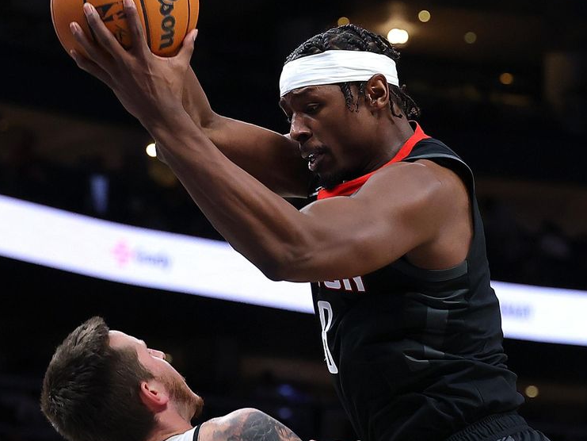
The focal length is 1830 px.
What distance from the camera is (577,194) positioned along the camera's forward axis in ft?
97.9

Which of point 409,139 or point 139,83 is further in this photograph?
point 409,139

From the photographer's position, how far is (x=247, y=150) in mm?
5796

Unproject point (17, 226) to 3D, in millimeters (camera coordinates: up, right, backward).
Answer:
(-64, -2984, -19788)

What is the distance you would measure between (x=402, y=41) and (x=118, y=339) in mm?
24467

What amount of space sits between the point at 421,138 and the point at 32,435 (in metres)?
12.2

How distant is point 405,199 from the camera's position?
4.02 meters

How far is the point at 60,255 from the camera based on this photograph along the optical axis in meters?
20.5

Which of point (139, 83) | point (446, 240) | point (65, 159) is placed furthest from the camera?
point (65, 159)

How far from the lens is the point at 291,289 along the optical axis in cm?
2199

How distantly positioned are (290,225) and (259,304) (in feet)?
60.3

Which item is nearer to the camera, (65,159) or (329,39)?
(329,39)

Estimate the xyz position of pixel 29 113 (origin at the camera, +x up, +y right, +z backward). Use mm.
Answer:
(1557, -3856, -26796)

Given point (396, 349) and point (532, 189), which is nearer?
point (396, 349)

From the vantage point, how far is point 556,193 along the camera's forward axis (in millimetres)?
29841

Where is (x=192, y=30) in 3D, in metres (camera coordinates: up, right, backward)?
(0.44, -0.23, -4.22)

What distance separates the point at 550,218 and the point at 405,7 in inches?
177

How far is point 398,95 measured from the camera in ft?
16.6

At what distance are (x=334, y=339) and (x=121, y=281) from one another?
1608 cm

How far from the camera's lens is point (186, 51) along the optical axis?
13.1ft

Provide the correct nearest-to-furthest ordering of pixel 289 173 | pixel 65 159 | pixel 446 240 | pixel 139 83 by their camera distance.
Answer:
pixel 139 83
pixel 446 240
pixel 289 173
pixel 65 159

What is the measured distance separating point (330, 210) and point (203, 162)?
376mm

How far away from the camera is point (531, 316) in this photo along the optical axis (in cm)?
2304
